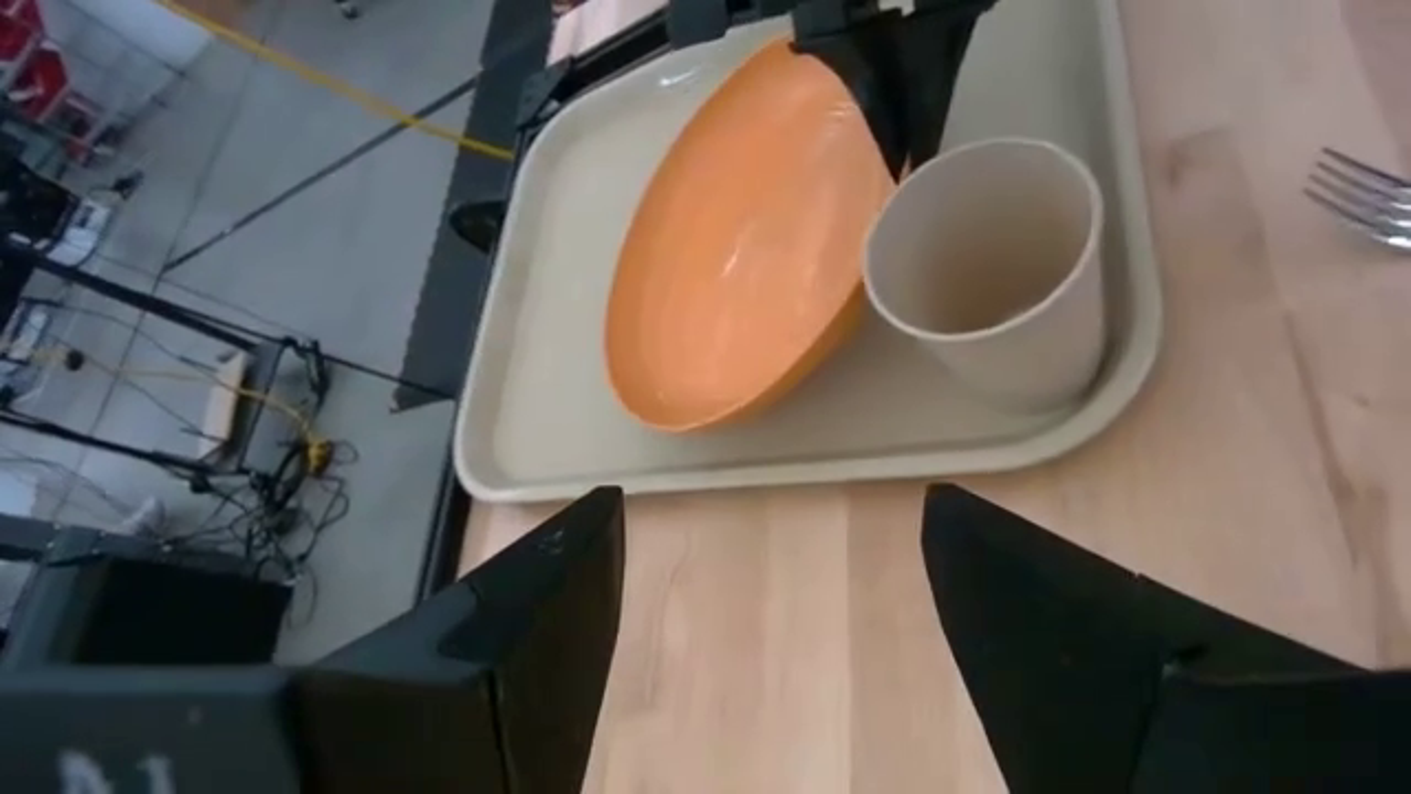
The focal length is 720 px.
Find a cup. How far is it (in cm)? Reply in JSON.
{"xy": [982, 267], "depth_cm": 30.5}
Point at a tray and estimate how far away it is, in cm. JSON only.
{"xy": [878, 420], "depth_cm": 36.0}
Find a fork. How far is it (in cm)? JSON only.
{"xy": [1363, 195], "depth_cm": 27.6}
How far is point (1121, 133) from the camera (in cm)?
31.7
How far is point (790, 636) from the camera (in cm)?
35.2
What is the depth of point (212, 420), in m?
2.91
